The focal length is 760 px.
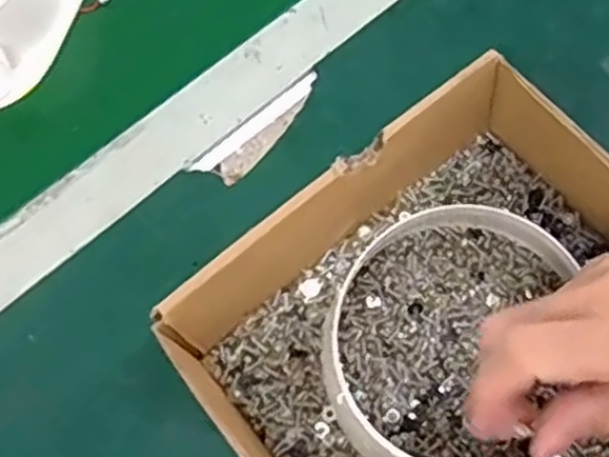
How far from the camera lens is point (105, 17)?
2.894 ft

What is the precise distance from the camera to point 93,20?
0.889 metres

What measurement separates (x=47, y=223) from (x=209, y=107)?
0.102 m

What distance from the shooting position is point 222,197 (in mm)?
411

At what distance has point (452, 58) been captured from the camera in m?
0.423

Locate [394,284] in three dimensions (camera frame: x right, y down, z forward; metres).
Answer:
(0.046, 0.027, 0.375)

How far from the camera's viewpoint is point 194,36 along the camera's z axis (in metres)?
0.893

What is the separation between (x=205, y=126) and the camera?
424 mm

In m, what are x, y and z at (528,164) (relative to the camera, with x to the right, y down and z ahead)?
(0.119, -0.034, 0.388)

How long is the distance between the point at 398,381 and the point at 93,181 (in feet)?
0.623

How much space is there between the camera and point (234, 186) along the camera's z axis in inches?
16.24

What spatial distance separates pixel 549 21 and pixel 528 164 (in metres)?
0.098

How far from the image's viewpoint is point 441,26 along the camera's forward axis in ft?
1.417

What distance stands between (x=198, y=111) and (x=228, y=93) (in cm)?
1.9

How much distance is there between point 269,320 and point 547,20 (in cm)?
23.5

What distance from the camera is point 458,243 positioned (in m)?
0.378

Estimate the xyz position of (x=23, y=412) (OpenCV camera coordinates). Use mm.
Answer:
(-129, 85, 383)

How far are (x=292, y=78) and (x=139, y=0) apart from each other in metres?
0.504
